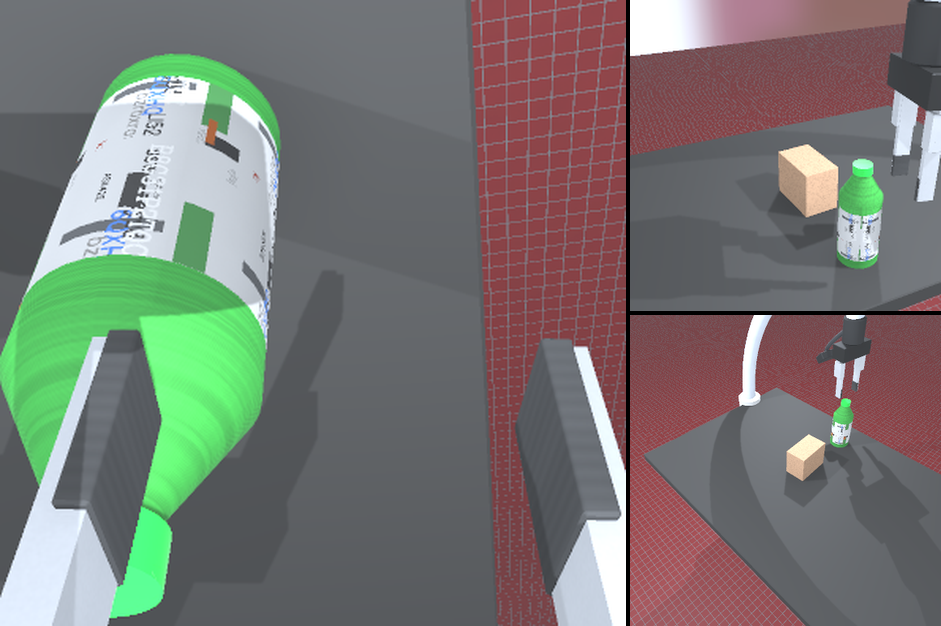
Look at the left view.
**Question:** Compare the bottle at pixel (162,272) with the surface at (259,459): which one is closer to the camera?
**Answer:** bottle at pixel (162,272)

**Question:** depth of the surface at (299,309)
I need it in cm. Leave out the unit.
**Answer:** 33.7

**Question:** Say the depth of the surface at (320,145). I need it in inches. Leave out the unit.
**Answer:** 10.8

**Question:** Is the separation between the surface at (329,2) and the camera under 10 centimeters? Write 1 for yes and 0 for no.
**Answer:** 0

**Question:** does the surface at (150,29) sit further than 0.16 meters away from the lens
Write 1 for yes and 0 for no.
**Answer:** 1

